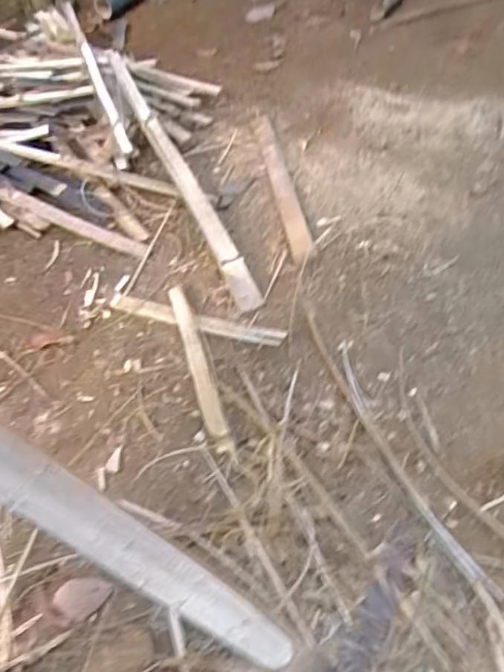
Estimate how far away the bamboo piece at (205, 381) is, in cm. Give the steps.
Opposite edges: (176, 285), (224, 452)
Physical span ≈ 26.4 cm
Span in the image = √((224 − 176)² + (452 − 285)²) = 174 px
Focal length ≈ 540 px
Depth = focal length × physical span ÷ span in the image = 540 × 26.4 ÷ 174 = 81.9 cm
